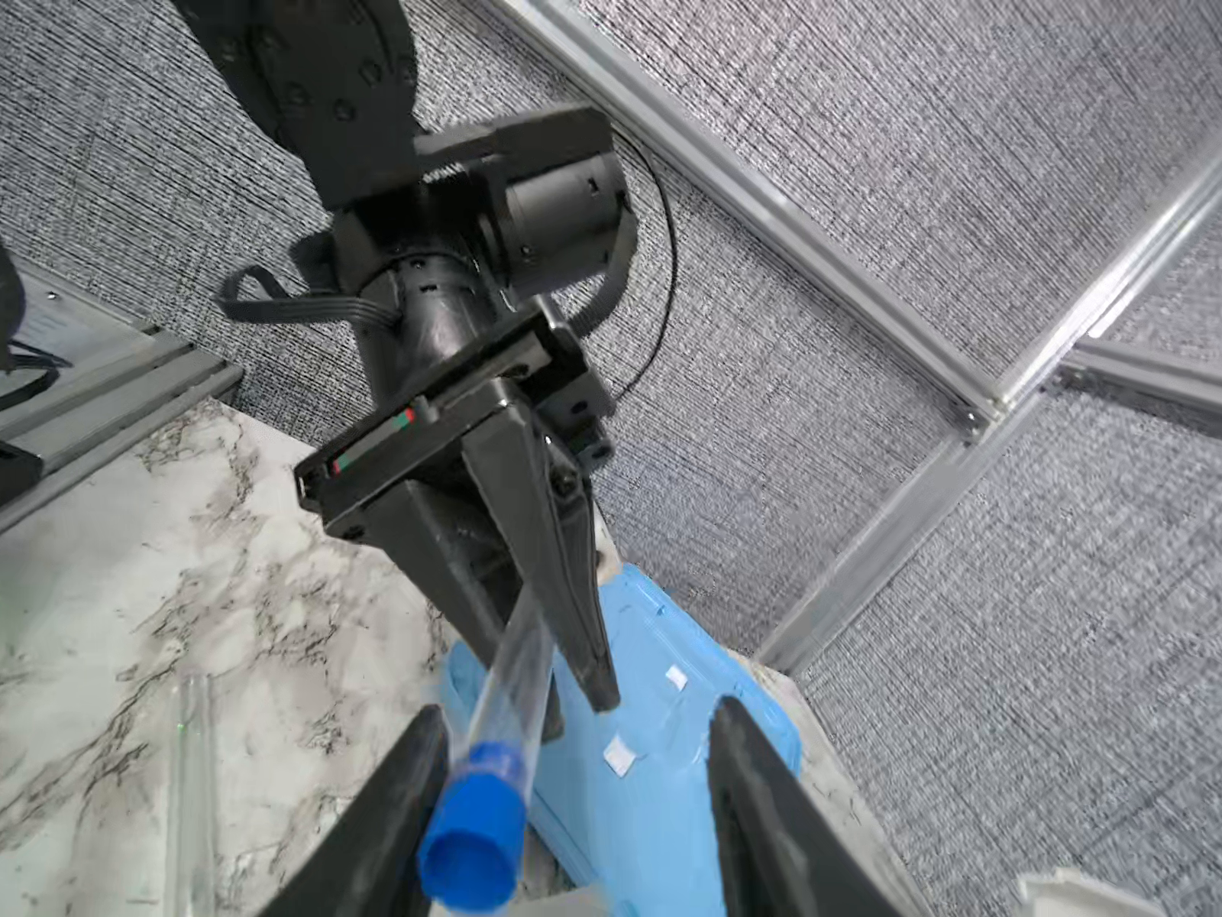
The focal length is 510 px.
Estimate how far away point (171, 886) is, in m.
0.189
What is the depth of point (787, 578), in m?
0.683
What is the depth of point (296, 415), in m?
0.518
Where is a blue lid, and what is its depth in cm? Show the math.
Location: (471, 848)
Edge pixels: (424, 833), (522, 850)
Size in the image = sqrt((522 - 424)^2 + (850 - 833)^2) = 99 px
Actual size: about 1.4 cm
Depth = focal length * actual size / size in the image = 510 * 1.4 / 99 = 7.2 cm
